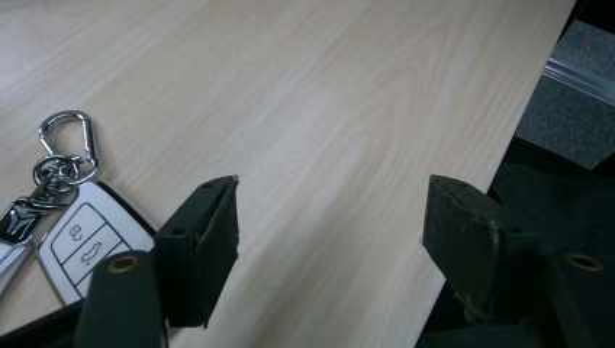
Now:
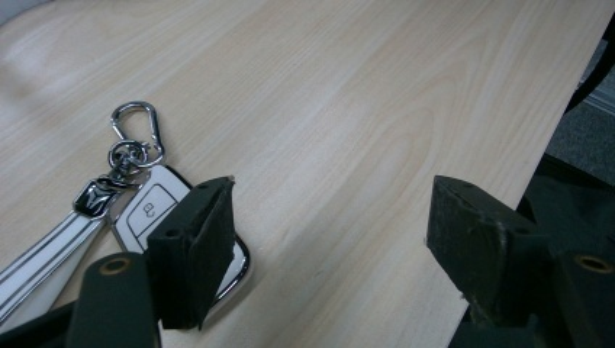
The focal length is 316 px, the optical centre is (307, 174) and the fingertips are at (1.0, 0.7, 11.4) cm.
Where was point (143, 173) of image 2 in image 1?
[72, 191]
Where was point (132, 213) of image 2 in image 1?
[57, 238]
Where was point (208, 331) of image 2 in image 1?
out of view
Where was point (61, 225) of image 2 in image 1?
out of view
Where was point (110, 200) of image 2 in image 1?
[36, 223]
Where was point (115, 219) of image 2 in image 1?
[38, 245]
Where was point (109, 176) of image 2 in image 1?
[30, 198]
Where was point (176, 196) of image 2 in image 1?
[107, 216]
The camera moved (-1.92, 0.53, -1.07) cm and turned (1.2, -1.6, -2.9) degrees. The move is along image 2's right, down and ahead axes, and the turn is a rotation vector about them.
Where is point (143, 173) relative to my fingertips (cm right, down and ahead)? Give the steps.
Same point in image 1: (72, 191)
Lens distortion: small
With the camera's turn undone = (72, 191) rotated by (-1.2, 1.6, 2.9) degrees = (85, 186)
Parallax in x = 85 - 143 = -58 px
Pixels from centre = 85 - 307 = -222 px
Depth = (focal length * move right - pixels from centre * move ahead) / parallax = (316 * (-1.92) - (-222) * (-1.07)) / (-58) = (-606.72 - 237.54) / (-58) = -844.26 / (-58) = 14.6 cm
Right of the camera = (x - centre x) * depth / focal length = (143 - 307) * 14.6 / 316 = -7.6 cm
Down from the camera = (y - centre y) * depth / focal length = (173 - 174) * 14.6 / 316 = 0.0 cm
From the fingertips = (right, down, depth) - fingertips = (-7.6, 0.0, 14.6) - (1.0, 0.7, 11.4) = (-8.6, -0.7, 3.2) cm
Would the fingertips close on that exact spot? no
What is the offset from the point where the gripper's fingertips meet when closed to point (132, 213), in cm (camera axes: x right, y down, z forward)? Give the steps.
Same point in image 1: (57, 238)
Lens distortion: small
With the camera's turn undone = (57, 238) rotated by (-1.2, 1.6, 2.9) degrees = (67, 231)
Parallax in x = 67 - 132 = -65 px
Pixels from centre = 67 - 307 = -240 px
Depth = (focal length * move right - pixels from centre * move ahead) / parallax = (316 * (-1.92) - (-240) * (-1.07)) / (-65) = (-606.72 - 256.8) / (-65) = -863.52 / (-65) = 13.3 cm
Right of the camera = (x - centre x) * depth / focal length = (132 - 307) * 13.3 / 316 = -7.4 cm
Down from the camera = (y - centre y) * depth / focal length = (213 - 174) * 13.3 / 316 = 1.6 cm
From the fingertips = (right, down, depth) - fingertips = (-7.4, 1.6, 13.3) - (1.0, 0.7, 11.4) = (-8.4, 0.9, 1.9) cm
Would the fingertips close on that exact spot? no
